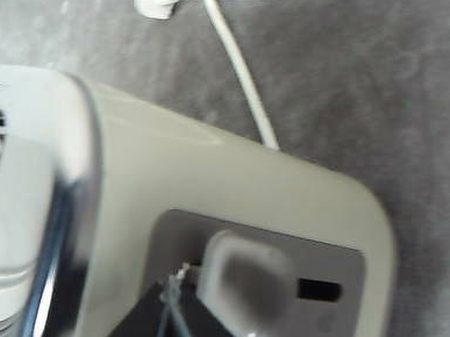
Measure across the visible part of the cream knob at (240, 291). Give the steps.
Real span ≈ 2.7 cm
Edge pixels: (198, 277), (292, 308)
Span in pixels = √((292 − 198)² + (308 − 277)²) = 99 px
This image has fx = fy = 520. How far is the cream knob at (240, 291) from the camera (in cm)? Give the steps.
Distance from the camera = focal length × real span ÷ span in pixels = 520 × 2.7 ÷ 99 = 14.2 cm
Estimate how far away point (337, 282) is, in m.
0.198
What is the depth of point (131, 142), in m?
0.146
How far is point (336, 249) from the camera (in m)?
0.197
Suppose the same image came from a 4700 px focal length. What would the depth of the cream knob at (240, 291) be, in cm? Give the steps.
Distance from the camera = focal length × real span ÷ span in pixels = 4700 × 2.7 ÷ 99 = 128.2 cm
